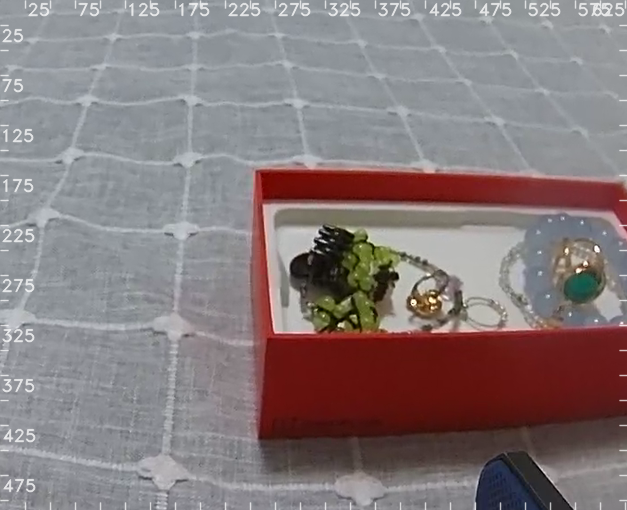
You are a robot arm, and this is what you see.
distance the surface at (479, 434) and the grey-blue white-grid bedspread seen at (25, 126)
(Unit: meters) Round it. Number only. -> 0.33
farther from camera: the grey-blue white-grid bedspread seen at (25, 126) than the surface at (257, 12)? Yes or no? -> No.
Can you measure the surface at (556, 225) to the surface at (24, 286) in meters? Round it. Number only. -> 0.25
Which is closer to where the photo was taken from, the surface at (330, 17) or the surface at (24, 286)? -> surface at (24, 286)
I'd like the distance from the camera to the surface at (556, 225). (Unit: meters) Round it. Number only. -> 0.28
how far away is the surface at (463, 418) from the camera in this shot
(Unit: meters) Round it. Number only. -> 0.24
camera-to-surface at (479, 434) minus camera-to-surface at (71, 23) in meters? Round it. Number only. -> -0.30
